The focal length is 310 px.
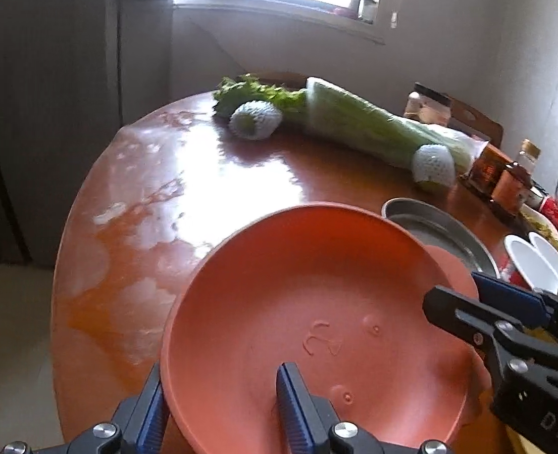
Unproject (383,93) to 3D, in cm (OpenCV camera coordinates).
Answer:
(51.5, -65.6, 134.3)

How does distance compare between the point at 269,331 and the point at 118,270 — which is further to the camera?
the point at 118,270

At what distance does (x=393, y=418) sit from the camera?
0.379ft

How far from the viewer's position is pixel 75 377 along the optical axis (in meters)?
0.116

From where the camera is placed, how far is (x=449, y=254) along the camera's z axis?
167 millimetres

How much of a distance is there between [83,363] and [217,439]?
89 millimetres

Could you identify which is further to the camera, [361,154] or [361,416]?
[361,154]

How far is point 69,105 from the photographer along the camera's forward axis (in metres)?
0.666

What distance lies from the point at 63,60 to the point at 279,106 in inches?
24.96

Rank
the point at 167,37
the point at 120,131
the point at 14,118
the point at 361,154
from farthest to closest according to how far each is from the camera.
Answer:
1. the point at 167,37
2. the point at 14,118
3. the point at 361,154
4. the point at 120,131

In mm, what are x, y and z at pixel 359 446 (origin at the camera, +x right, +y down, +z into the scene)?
(23, 54, 63)

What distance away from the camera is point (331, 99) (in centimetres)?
40.6

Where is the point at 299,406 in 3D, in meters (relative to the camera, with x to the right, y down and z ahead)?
(0.008, 0.055, 0.085)

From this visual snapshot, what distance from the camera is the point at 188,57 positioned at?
1.187 metres

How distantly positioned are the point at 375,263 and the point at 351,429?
108 millimetres

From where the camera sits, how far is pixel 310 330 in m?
0.145

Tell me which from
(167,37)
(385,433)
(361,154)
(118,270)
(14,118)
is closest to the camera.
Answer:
(385,433)

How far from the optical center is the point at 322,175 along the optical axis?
355 millimetres

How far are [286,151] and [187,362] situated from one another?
32.5 centimetres

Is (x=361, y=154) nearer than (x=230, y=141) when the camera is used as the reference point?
No

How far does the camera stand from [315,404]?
0.086m

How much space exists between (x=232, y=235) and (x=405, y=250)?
3.79 inches

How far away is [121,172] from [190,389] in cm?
24.9
